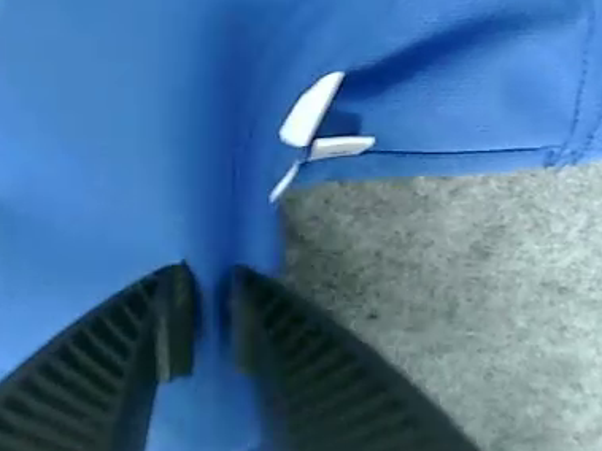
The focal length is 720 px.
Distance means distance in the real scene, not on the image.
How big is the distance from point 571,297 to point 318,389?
142mm

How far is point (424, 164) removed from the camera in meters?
0.19

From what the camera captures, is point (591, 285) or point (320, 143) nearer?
point (320, 143)

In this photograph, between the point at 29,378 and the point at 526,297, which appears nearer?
the point at 29,378

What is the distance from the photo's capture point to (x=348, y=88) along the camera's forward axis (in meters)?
0.17

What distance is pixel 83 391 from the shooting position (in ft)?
0.32

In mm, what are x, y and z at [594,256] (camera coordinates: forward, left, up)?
(214, -83, -8)

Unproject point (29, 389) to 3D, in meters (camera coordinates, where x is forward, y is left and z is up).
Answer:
(0.096, 0.037, -0.022)

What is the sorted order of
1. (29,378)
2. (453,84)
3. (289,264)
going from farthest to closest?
(289,264) > (453,84) > (29,378)

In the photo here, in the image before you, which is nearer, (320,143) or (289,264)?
(320,143)

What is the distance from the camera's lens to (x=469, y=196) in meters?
0.20

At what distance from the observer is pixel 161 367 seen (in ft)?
0.40

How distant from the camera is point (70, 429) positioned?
0.300 ft

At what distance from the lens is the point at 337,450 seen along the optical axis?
0.295ft

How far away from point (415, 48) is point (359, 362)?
0.09m

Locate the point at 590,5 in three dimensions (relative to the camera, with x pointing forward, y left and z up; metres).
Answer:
(0.170, -0.067, 0.051)

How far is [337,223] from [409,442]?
11.7 cm

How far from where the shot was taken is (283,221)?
20.2 cm

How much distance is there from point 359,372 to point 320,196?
0.331ft

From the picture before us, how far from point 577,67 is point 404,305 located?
0.270ft

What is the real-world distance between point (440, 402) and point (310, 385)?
0.14 m

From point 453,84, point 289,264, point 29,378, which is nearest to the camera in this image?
point 29,378

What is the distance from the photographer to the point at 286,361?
0.11 meters
